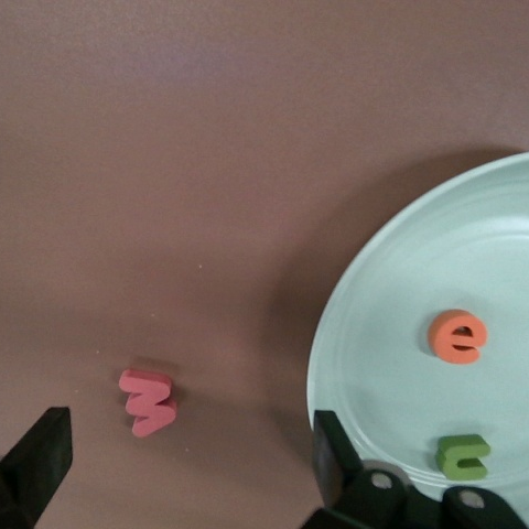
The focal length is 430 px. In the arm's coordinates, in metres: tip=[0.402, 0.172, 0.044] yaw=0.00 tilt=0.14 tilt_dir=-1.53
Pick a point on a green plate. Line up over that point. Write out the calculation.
Green plate: pixel (482, 247)
Going straight down, the gripper lands at: (201, 358)
Gap right in the picture ≈ 0.131 m
Gap up in the picture ≈ 0.056 m
Picture right, in the arm's axes = (cos(yaw), sin(yaw)) = (cos(0.00), sin(0.00)) = (1.000, 0.000)
Picture up, in the arm's axes = (-sin(yaw), cos(yaw)) = (0.000, 1.000)
Move = gap right · picture right + gap up · picture up = 0.131 · (1.000, 0.000) + 0.056 · (0.000, 1.000) = (0.131, 0.056) m
Goal = tip + move = (0.402, 0.172) + (0.131, 0.056) = (0.533, 0.228) m
Distance to move = √(0.131² + 0.056²) = 0.142 m
Lined up already (within 0.02 m)? 0.142 ≥ 0.02, so no
